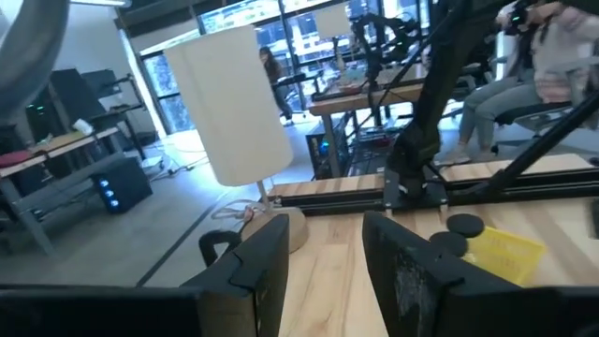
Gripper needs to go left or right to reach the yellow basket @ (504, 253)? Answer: Right
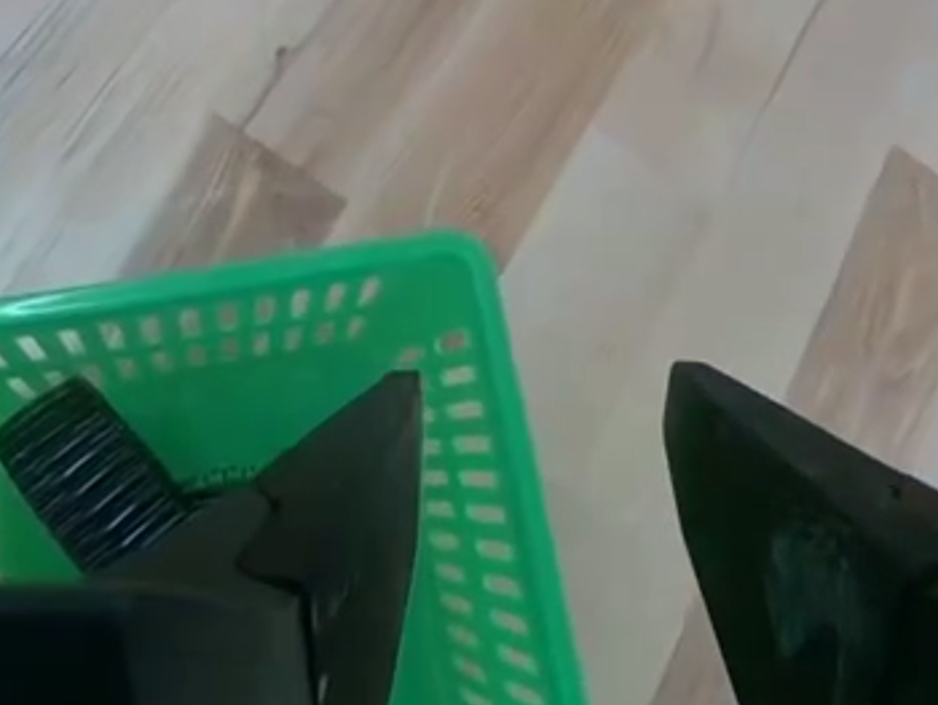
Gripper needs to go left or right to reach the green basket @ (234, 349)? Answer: Left
